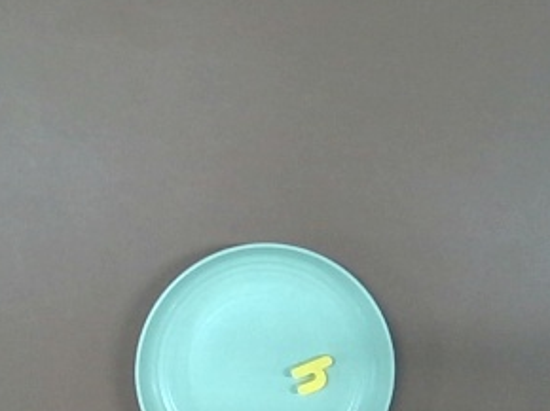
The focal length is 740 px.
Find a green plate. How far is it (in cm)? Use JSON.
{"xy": [226, 404], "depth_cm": 58.9}
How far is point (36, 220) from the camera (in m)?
0.578
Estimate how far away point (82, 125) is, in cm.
57.2
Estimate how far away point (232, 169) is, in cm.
57.7
